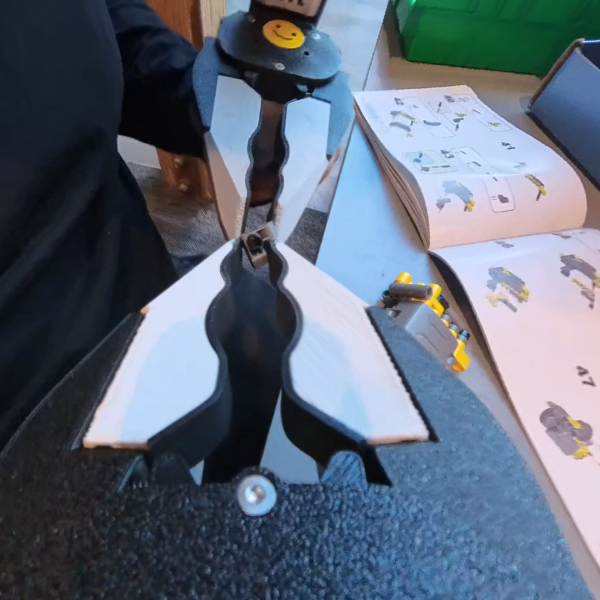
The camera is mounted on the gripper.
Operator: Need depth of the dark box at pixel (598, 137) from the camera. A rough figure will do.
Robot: The camera is 30 centimetres from the dark box at pixel (598, 137).
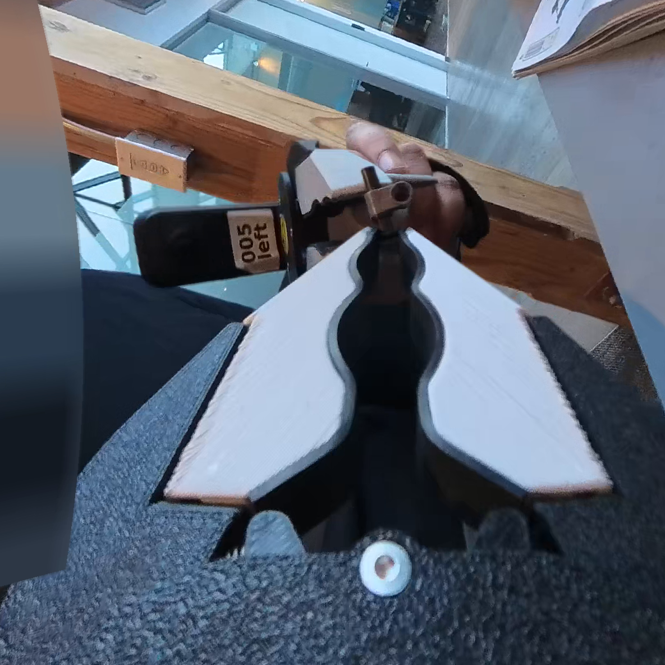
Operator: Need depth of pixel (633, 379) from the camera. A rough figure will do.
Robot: The camera is 97 centimetres from pixel (633, 379).
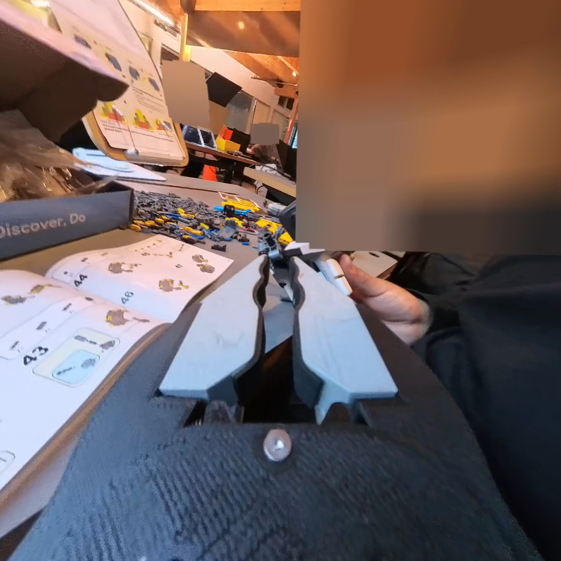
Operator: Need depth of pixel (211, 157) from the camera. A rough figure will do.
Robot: The camera is 231 centimetres from pixel (211, 157).
